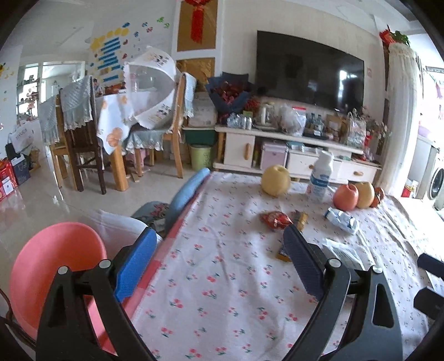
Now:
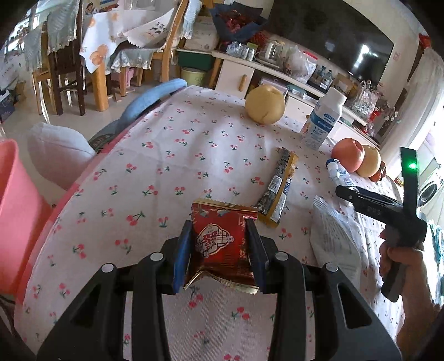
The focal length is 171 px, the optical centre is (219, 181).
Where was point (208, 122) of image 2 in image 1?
[239, 205]
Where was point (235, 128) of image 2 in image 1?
[259, 205]
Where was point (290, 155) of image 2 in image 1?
[301, 215]
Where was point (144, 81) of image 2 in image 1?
[156, 160]
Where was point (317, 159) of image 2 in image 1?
[321, 210]
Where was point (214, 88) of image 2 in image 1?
[223, 162]
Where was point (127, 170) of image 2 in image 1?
[196, 248]
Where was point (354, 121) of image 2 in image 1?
[352, 154]
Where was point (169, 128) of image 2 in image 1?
[213, 215]
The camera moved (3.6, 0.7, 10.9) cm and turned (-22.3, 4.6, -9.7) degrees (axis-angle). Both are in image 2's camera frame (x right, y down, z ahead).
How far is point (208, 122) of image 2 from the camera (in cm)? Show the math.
Match in image 1: (239, 205)
Lens distortion: small
Corrected for the turn = (239, 205) rotated by (22.3, -4.6, 9.7) degrees = (227, 140)
Shift in x = 227 − 208 = 19 px
Pixels from centre = 227 − 219 = 8 px
Depth = (focal length × move right − pixels from centre × move ahead) ÷ shift = (171 × 3.6 − 8 × 10.9) ÷ 19 = (615.6 − 87.2) ÷ 19 = 528.4 ÷ 19 = 27.8 cm
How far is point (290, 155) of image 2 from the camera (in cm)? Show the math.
Match in image 1: (301, 215)
Lens distortion: too large to triangulate
Estimated depth ≈ 25.3 cm
